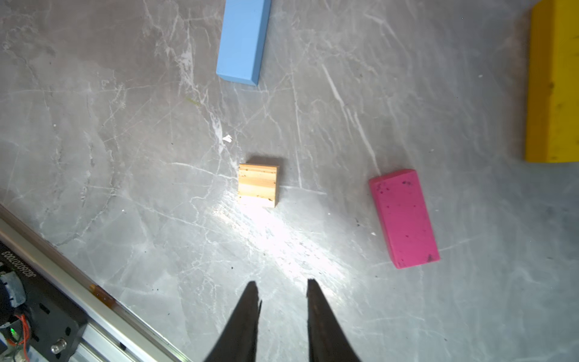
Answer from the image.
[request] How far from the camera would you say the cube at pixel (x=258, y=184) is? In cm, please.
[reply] ~15.4 centimeters.
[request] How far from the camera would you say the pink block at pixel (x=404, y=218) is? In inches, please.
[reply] ~5.4 inches.
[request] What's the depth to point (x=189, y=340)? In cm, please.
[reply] ~19.8 centimeters.
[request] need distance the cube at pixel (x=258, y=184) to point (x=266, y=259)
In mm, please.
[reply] ~65 millimeters.
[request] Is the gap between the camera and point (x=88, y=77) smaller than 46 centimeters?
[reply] Yes.
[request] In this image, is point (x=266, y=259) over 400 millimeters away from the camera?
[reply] No.
